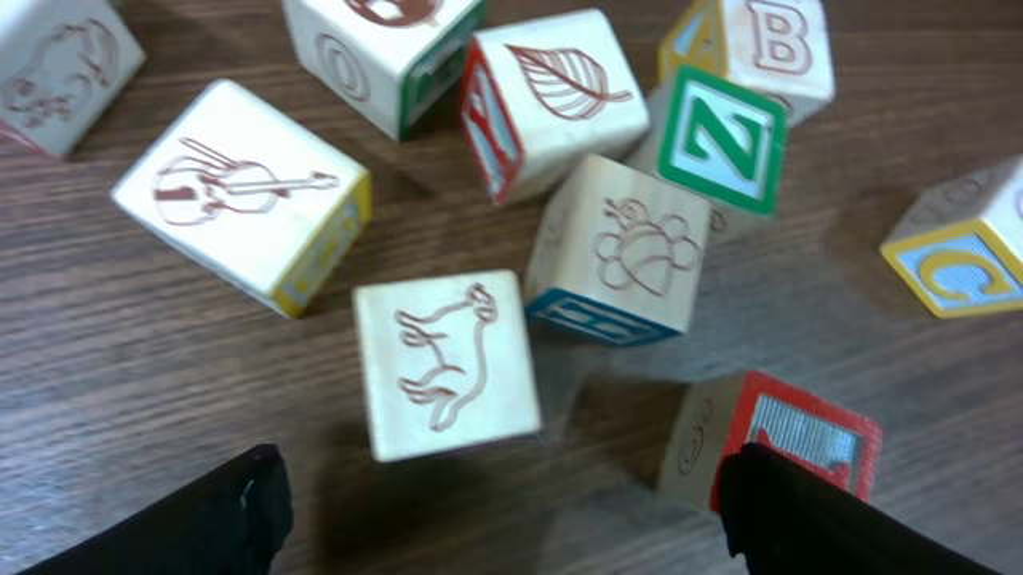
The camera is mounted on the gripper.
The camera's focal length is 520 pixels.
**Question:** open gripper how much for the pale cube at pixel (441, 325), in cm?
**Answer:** Around 3.1 centimeters, I'd say.

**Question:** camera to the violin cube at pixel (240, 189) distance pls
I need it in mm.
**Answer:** 93 millimeters or so.

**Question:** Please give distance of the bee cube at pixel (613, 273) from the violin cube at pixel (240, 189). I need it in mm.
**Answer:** It comes to 72 millimeters.

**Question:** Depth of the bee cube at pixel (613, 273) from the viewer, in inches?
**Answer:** Close to 4.1 inches.

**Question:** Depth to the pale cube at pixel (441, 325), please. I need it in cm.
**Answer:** 9.6 centimeters.

